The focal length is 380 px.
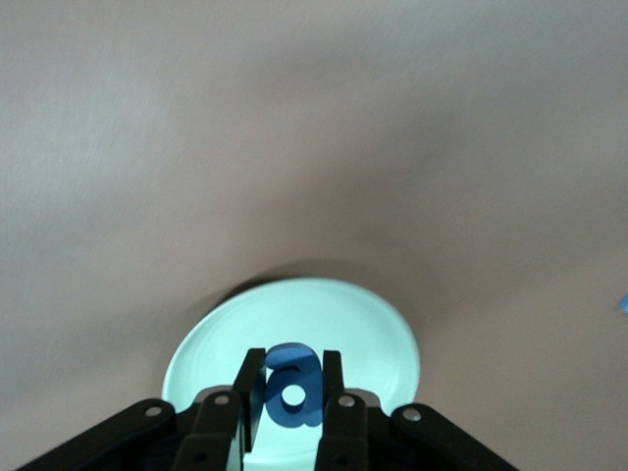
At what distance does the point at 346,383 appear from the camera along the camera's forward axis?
329 millimetres

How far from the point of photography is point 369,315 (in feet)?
1.003

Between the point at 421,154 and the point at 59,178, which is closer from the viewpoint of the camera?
the point at 59,178

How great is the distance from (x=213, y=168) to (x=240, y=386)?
0.164 meters

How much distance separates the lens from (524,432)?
1.321ft

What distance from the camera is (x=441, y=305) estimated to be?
32.5cm

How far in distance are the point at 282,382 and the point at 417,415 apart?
56 millimetres

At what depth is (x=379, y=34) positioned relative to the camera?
9.62 inches

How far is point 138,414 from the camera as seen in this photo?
10.7 cm

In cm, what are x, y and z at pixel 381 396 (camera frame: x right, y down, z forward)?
(5.7, 13.9, 33.5)

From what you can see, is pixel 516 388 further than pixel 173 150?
Yes

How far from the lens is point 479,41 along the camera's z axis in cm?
25.7

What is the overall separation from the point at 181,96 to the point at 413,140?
0.159 metres

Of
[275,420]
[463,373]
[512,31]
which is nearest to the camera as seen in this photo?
[275,420]

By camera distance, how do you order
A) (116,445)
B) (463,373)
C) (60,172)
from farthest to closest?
(463,373) > (60,172) > (116,445)

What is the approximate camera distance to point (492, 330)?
13.60 inches

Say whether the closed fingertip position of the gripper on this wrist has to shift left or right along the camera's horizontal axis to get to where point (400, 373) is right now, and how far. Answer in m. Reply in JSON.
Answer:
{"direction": "right", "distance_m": 0.081}

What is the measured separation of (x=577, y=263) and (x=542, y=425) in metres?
0.190

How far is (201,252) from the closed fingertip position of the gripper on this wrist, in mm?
139

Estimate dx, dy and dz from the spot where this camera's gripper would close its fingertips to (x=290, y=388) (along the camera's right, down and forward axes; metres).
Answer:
(-0.001, 0.001, -0.003)

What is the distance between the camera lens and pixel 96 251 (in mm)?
258

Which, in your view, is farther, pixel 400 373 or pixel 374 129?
pixel 400 373

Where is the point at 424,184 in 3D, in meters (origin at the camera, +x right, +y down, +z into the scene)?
(0.080, -0.041, 0.285)

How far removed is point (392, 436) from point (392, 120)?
0.695 feet

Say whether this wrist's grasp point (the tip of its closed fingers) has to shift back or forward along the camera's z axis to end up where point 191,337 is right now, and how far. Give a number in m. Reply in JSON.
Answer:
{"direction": "forward", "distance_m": 0.099}

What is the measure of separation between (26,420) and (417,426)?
32.4 centimetres

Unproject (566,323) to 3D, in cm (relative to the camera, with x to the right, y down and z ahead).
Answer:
(23.9, 8.0, 36.1)
